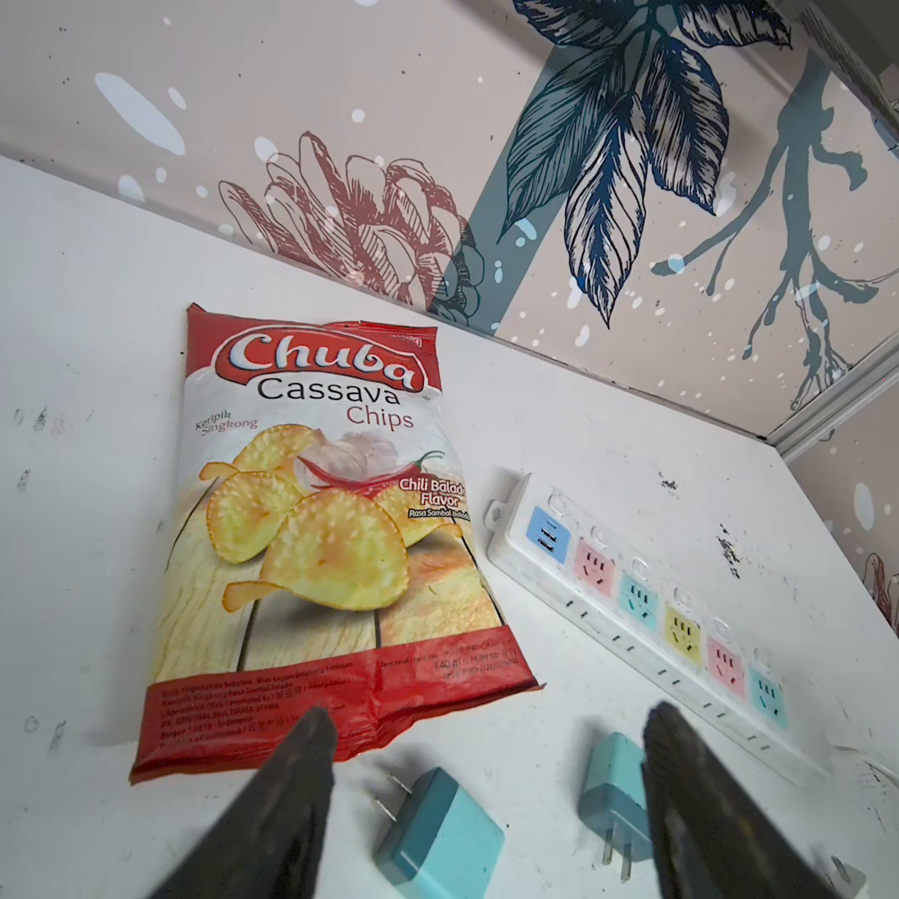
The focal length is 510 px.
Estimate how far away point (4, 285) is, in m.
0.304
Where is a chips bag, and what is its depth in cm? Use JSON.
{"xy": [327, 597], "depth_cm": 24.9}
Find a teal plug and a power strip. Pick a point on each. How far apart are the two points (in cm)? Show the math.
Teal plug: at (437, 853), depth ≈ 21.7 cm
Power strip: at (617, 594), depth ≈ 37.1 cm
Offset across the image ≈ 13.2 cm
Depth offset = 37.1 - 21.7 = 15.4 cm
Straight-line distance = √(offset across the image² + depth offset²) = √(13.2² + 15.4²) = 20.3 cm
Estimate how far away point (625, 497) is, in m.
0.512
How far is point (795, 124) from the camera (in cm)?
50.8
